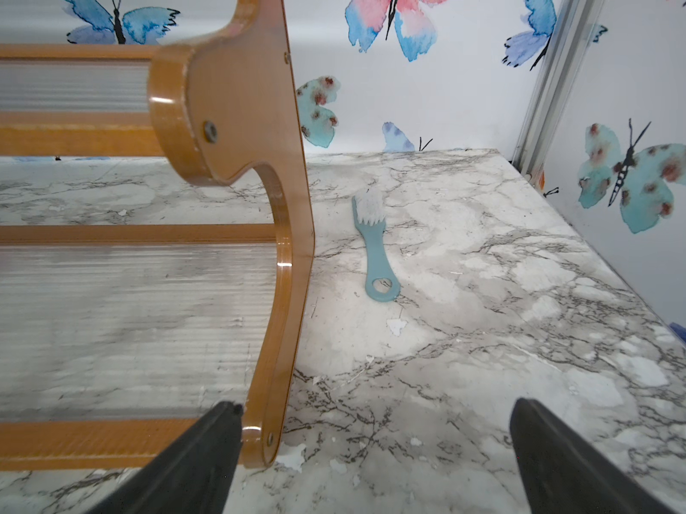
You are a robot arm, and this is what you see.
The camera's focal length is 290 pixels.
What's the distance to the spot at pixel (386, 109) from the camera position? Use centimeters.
42.6
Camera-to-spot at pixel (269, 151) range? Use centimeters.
15.6
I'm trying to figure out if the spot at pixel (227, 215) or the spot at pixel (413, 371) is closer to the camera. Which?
spot at pixel (413, 371)
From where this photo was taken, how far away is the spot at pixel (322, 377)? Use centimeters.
20.0
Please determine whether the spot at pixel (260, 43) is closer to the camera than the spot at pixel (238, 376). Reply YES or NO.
YES.
